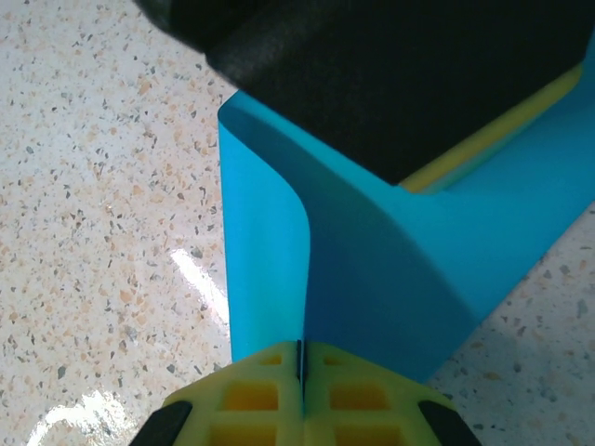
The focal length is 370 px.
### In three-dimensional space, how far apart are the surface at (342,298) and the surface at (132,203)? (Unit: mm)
Somewhere around 85 millimetres.

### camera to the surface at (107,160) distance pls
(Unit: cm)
That's 13.6 centimetres.

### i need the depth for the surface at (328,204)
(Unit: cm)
The camera is 10.1 centimetres from the surface at (328,204).

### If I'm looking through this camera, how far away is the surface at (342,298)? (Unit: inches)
3.7 inches or so.

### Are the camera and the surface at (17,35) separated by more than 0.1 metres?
Yes

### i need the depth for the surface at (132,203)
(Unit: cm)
The surface at (132,203) sits about 13.1 centimetres away.

